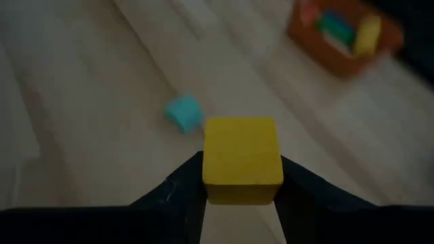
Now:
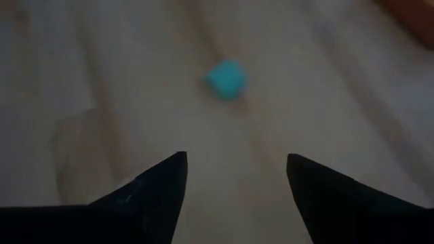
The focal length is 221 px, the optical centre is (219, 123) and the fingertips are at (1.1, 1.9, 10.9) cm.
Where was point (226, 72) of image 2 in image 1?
[184, 104]
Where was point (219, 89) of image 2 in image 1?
[180, 121]
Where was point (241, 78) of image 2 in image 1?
[198, 110]
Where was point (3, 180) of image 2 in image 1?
out of view
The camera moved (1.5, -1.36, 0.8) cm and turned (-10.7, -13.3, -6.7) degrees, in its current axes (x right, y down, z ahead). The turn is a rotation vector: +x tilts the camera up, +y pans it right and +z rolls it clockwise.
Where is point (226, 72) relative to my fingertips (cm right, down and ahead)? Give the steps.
Same point in image 1: (184, 104)
Lens distortion: small
With the camera's turn undone = (184, 104) rotated by (10.7, 13.3, 6.7) degrees = (240, 60)
Parallax in x = 240 - 226 = 14 px
Pixels from centre = 240 - 219 = 21 px
Depth = (focal length * move right - pixels from centre * move ahead) / parallax = (221 * 1.5 - 21 * 0.8) / 14 = (331.5 - 16.8) / 14 = 314.7 / 14 = 22.5 cm
Right of the camera = (x - centre x) * depth / focal length = (226 - 219) * 22.5 / 221 = 0.7 cm
Down from the camera = (y - centre y) * depth / focal length = (72 - 123) * 22.5 / 221 = -5.2 cm
From the fingertips = (right, down, depth) - fingertips = (0.7, -5.2, 22.5) - (1.1, 1.9, 10.9) = (-0.4, -7.1, 11.6) cm
Is that point where the fingertips would close? no
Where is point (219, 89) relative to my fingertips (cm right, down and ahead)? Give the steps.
Same point in image 1: (180, 121)
Lens distortion: small
With the camera's turn undone = (180, 121) rotated by (10.7, 13.3, 6.7) degrees = (234, 78)
Parallax in x = 234 - 219 = 15 px
Pixels from centre = 234 - 219 = 15 px
Depth = (focal length * move right - pixels from centre * move ahead) / parallax = (221 * 1.5 - 15 * 0.8) / 15 = (331.5 - 12) / 15 = 319.5 / 15 = 21.3 cm
Right of the camera = (x - centre x) * depth / focal length = (219 - 219) * 21.3 / 221 = 0.0 cm
Down from the camera = (y - centre y) * depth / focal length = (89 - 123) * 21.3 / 221 = -3.3 cm
From the fingertips = (right, down, depth) - fingertips = (0.0, -3.3, 21.3) - (1.1, 1.9, 10.9) = (-1.1, -5.2, 10.4) cm
Is that point where the fingertips would close? no
